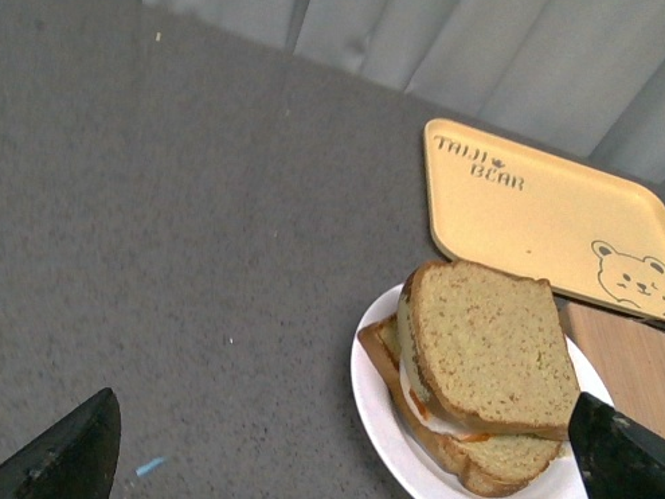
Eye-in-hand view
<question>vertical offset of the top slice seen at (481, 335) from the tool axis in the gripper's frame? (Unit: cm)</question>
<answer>down: 10.7 cm</answer>
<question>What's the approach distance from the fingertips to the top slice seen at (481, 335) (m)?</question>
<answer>roughly 0.196 m</answer>
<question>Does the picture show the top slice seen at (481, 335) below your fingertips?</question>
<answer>no</answer>
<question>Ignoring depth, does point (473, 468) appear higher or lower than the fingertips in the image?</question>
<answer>lower</answer>
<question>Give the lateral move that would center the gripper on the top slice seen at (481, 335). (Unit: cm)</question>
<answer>right: 10.6 cm</answer>
